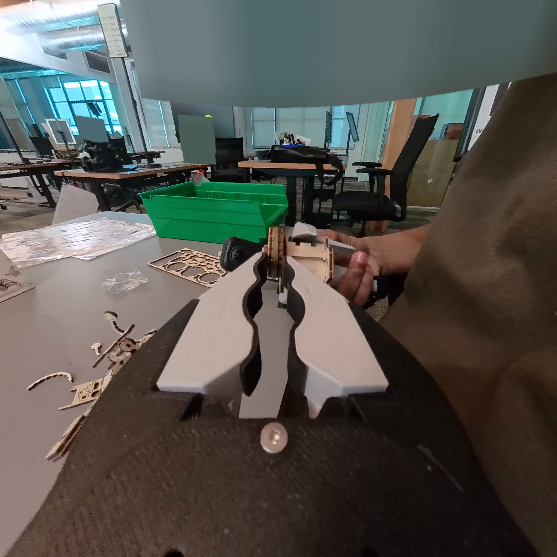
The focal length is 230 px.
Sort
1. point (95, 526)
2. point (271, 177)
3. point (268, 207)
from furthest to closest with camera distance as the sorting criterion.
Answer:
point (271, 177) > point (268, 207) > point (95, 526)

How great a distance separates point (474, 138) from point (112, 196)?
12.266ft

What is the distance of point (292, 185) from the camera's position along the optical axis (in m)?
1.82

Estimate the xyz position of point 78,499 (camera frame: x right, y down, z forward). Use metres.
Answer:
(-0.038, 0.042, 0.045)

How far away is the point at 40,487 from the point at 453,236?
35.2 cm

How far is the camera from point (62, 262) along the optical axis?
45.1cm

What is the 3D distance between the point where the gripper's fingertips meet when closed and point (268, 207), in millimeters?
532

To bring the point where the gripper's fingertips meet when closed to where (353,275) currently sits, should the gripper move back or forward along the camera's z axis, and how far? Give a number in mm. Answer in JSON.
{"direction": "forward", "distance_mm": 84}

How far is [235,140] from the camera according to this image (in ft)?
9.96

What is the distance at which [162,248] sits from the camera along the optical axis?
1.674ft

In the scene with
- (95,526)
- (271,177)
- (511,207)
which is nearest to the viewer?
(95,526)

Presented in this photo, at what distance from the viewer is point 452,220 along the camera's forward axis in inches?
7.96

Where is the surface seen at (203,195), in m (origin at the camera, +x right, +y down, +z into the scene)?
(-0.222, -0.244, 0.691)

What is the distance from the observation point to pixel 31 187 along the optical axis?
12.807 feet

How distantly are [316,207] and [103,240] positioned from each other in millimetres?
2994

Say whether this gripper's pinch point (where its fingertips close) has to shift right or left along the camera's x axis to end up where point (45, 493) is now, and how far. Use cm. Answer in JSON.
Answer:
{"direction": "left", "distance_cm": 15.3}

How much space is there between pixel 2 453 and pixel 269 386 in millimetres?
202

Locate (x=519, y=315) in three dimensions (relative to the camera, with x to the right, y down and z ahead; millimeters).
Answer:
(128, 19, 124)

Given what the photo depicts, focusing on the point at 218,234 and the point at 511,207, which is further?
the point at 218,234

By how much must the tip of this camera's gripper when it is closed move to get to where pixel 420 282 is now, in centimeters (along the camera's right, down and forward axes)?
(14.3, 1.8, 8.2)

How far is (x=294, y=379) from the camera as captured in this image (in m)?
0.08

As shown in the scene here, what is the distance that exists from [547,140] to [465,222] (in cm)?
6.3

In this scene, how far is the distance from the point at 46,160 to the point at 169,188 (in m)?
4.74

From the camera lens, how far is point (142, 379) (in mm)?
66

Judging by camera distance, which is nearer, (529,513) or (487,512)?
(487,512)

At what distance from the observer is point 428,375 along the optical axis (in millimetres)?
67

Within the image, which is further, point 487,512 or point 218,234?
point 218,234
